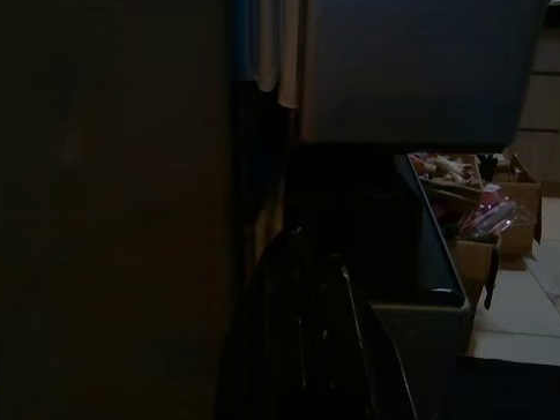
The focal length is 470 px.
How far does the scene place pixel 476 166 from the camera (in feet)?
3.76

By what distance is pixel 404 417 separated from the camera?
2.56 inches

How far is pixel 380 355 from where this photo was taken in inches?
2.81

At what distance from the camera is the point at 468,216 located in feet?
3.55

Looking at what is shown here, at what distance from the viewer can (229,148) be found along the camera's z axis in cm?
10.5

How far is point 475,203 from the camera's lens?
42.35 inches
